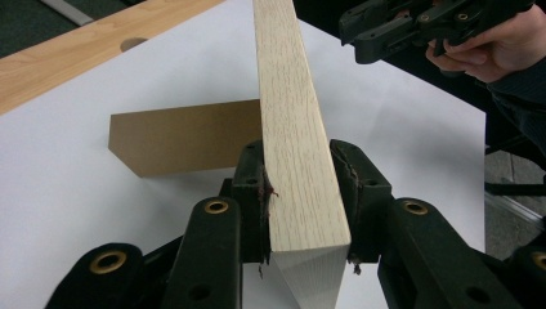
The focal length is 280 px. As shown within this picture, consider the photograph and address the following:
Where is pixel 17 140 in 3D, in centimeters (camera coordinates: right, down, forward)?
(-23.6, -1.2, 25.7)

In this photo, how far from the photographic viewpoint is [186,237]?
0.199ft

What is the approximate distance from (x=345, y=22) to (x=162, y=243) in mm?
234

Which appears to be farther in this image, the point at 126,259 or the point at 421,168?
the point at 421,168

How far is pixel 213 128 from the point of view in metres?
0.23

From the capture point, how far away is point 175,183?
0.881 ft

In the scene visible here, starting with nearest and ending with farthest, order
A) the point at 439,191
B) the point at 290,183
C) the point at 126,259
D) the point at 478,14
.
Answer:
the point at 126,259 → the point at 290,183 → the point at 478,14 → the point at 439,191

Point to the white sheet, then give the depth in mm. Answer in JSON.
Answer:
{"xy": [79, 207], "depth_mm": 234}

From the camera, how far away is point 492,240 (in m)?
1.12

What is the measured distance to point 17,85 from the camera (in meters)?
0.31

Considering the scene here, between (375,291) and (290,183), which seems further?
(375,291)

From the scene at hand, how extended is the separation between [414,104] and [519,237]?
1.17 meters

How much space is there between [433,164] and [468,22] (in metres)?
0.23

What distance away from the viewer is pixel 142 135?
0.24 m

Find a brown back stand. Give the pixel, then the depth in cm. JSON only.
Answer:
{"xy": [180, 137], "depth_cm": 23.4}

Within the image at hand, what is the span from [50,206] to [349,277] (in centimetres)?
26.5

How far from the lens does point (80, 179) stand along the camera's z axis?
9.79 inches

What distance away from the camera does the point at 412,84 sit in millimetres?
477

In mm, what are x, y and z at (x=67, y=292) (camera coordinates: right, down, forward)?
(-36, 25, 49)
